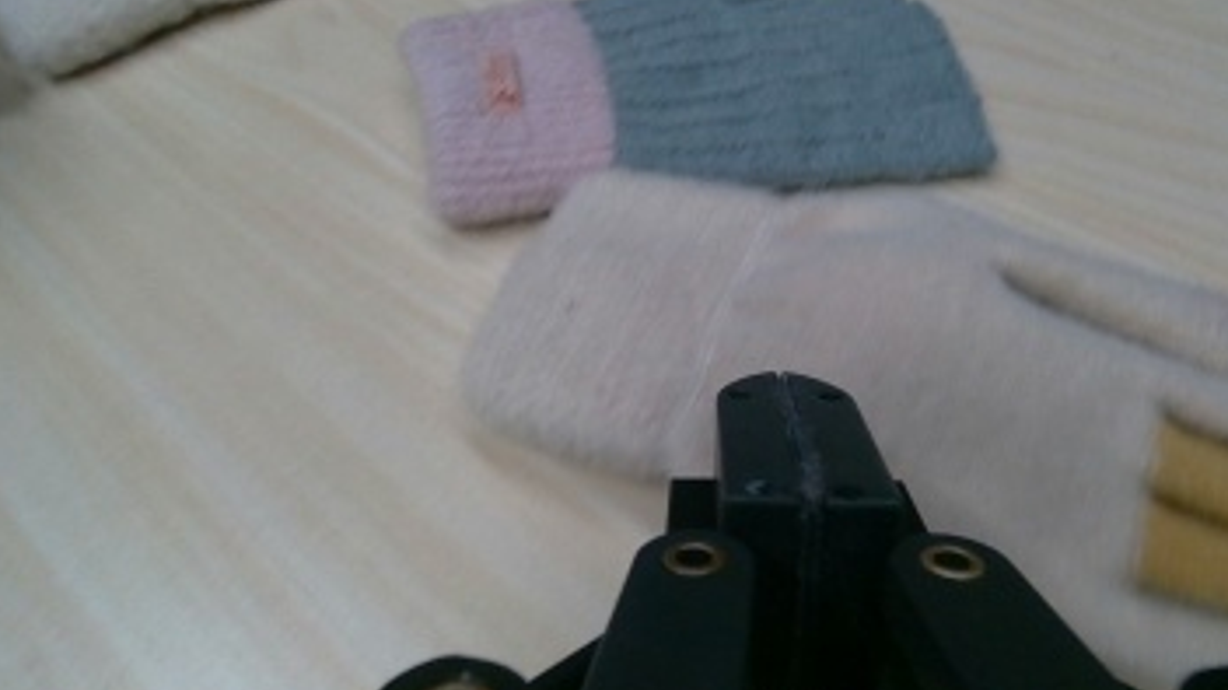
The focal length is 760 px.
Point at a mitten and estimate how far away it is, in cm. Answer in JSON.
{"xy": [694, 75], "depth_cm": 21.1}
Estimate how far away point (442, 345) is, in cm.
18.4
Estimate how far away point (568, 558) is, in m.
0.156
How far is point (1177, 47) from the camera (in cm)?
22.2
